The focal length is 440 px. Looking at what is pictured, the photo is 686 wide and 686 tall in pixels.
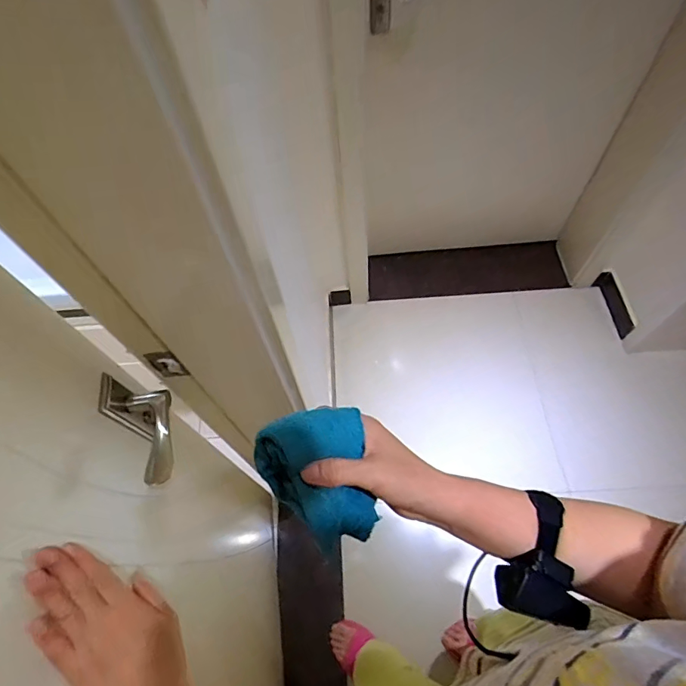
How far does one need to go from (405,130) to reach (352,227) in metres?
0.509

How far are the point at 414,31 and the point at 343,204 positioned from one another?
0.469 metres

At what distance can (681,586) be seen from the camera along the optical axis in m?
0.300

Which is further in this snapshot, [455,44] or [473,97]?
[473,97]

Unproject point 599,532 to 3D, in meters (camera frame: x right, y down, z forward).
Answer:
(0.226, 0.167, 0.389)

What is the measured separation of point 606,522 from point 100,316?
537mm

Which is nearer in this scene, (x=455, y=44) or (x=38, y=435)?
(x=38, y=435)

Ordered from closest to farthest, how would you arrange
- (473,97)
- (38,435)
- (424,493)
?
(424,493)
(38,435)
(473,97)

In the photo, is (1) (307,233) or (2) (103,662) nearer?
(2) (103,662)

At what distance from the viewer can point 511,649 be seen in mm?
464

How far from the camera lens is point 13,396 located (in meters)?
0.421

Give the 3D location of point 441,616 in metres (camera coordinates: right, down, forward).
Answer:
(0.266, 0.737, 1.192)

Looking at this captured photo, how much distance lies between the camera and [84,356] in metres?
0.488

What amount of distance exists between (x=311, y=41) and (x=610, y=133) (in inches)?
40.99

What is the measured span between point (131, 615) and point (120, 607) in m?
0.011

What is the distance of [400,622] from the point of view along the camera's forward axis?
1255mm

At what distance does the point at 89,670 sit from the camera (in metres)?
0.353

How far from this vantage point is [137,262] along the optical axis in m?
0.448

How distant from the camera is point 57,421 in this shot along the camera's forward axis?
466 mm

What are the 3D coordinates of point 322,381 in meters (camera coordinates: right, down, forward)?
(-0.068, 0.132, 1.504)

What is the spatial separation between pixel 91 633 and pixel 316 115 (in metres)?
1.035

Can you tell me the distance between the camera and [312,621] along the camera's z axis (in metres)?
1.229

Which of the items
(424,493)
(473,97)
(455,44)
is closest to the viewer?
(424,493)
